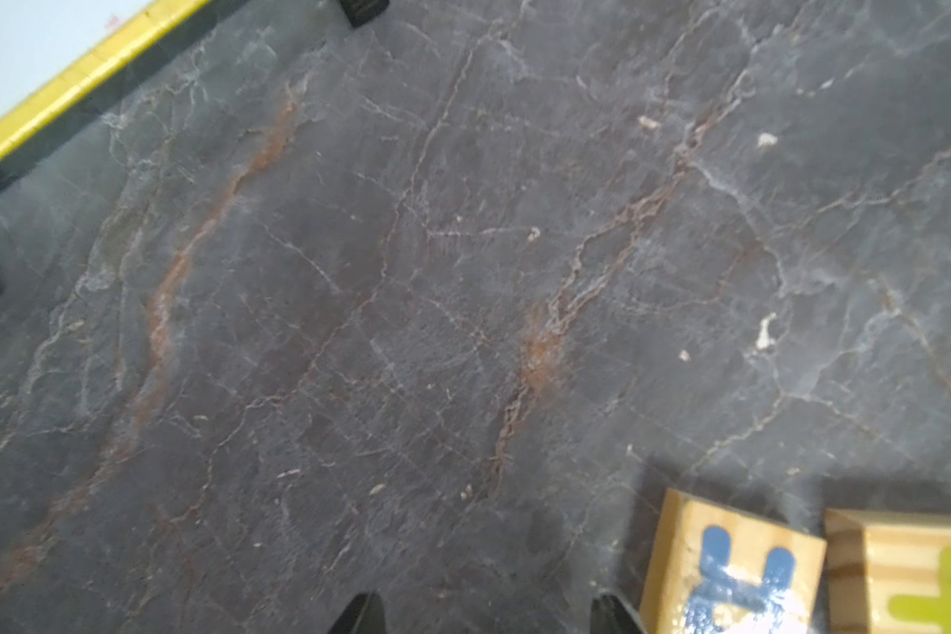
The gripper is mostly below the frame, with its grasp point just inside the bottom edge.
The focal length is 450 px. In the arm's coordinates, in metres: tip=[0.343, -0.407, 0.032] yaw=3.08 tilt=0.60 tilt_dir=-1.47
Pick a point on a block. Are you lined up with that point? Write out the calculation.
Block: pixel (729, 593)
Going straight down, the gripper lands at: (490, 590)
Gap right in the image ≈ 0.052 m
Gap up in the image ≈ 0.005 m
Image right, in the arm's axes = (cos(yaw), sin(yaw)) = (cos(3.08), sin(3.08)) = (-0.998, 0.062)
Image up, in the arm's axes = (-sin(yaw), cos(yaw)) = (-0.062, -0.998)
Move = gap right × image right + gap up × image up = 0.052 × (-0.998, 0.062) + 0.005 × (-0.062, -0.998) = (-0.052, -0.002) m
Goal = tip + move = (0.343, -0.407) + (-0.052, -0.002) = (0.291, -0.409) m
Length of the move = √((-0.052)² + (-0.002)²) = 0.052 m
Lined up (within 0.02 m)? 0.052 ≥ 0.02, so no
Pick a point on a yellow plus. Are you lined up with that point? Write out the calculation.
Yellow plus: pixel (949, 610)
Going straight down, the gripper lands at: (490, 590)
Gap right in the image ≈ 0.093 m
Gap up in the image ≈ 0.004 m
Image right, in the arm's axes = (cos(yaw), sin(yaw)) = (cos(3.08), sin(3.08)) = (-0.998, 0.062)
Image up, in the arm's axes = (-sin(yaw), cos(yaw)) = (-0.062, -0.998)
Move = gap right × image right + gap up × image up = 0.093 × (-0.998, 0.062) + 0.004 × (-0.062, -0.998) = (-0.093, 0.002) m
Goal = tip + move = (0.343, -0.407) + (-0.093, 0.002) = (0.250, -0.405) m
Length of the move = √((-0.093)² + 0.002²) = 0.093 m
Lined up (within 0.02 m)? 0.093 ≥ 0.02, so no
